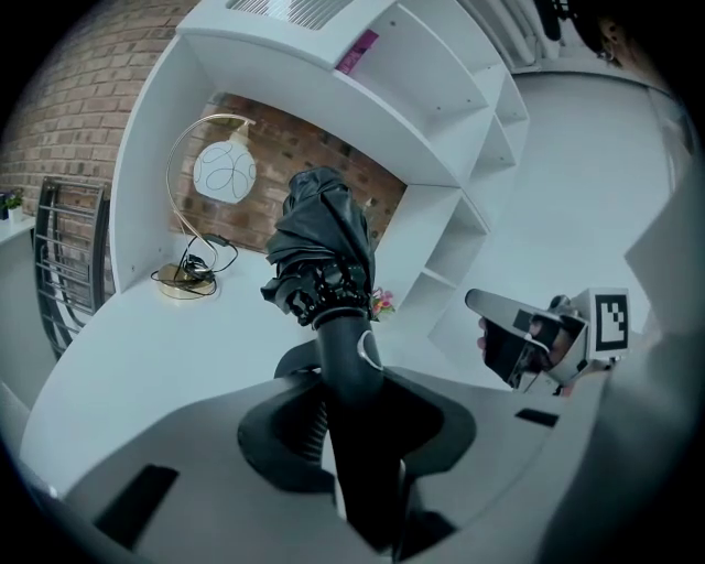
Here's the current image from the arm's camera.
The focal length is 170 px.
**The bundled canopy at (323, 255) — depth, in centimetres? Roughly is fine. Leave out the unit.**
10

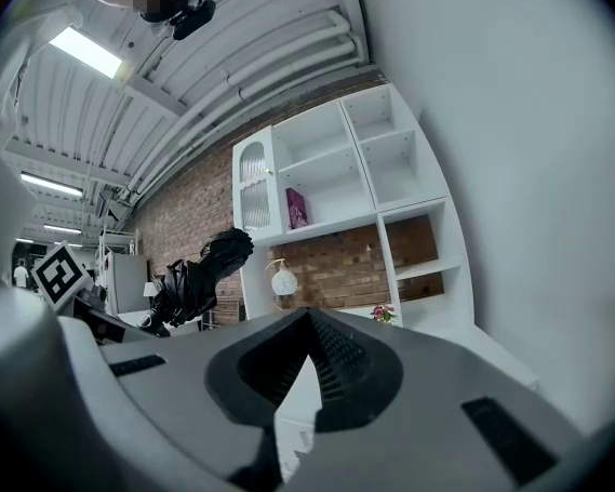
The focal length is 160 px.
**The umbrella at (194, 273) — depth, in centimetres? Roughly is fine. Leave out the unit.**
23

